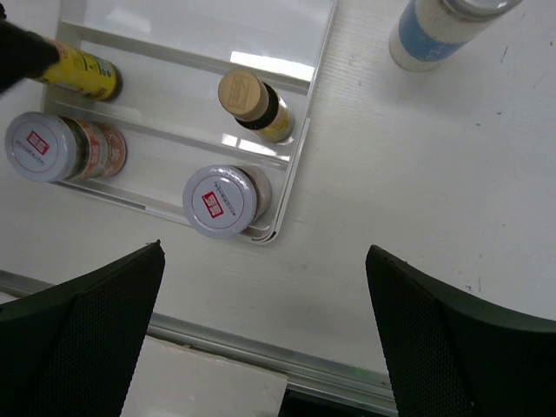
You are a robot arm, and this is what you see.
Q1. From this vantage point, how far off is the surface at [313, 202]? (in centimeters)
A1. Its depth is about 37.6 cm.

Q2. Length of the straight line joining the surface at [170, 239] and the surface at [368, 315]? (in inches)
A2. Approximately 9.7 in.

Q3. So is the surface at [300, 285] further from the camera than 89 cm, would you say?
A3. nope

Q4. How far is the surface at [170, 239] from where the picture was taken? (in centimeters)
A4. The surface at [170, 239] sits about 40.2 cm away.

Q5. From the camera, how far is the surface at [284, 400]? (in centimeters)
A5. It's 41.9 cm away.

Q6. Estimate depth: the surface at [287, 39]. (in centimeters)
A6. The depth is 34.6 cm.

